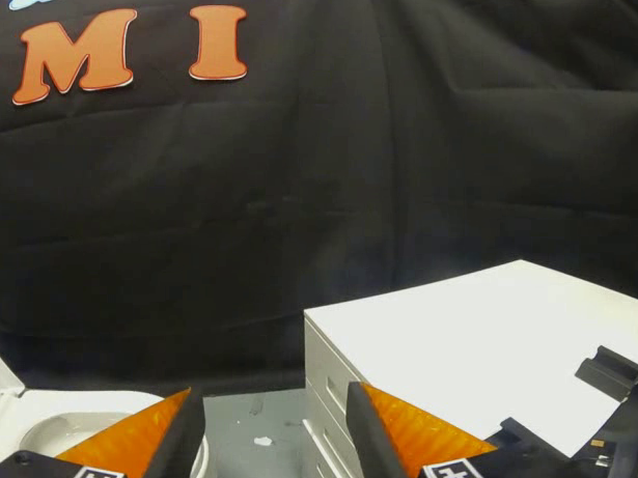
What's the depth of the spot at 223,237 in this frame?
98.9 cm
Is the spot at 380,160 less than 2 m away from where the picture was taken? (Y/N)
Y
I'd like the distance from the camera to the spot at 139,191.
86.5 cm
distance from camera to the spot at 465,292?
50.7 cm
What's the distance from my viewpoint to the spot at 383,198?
113.1 cm
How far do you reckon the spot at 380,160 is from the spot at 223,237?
58.7 cm
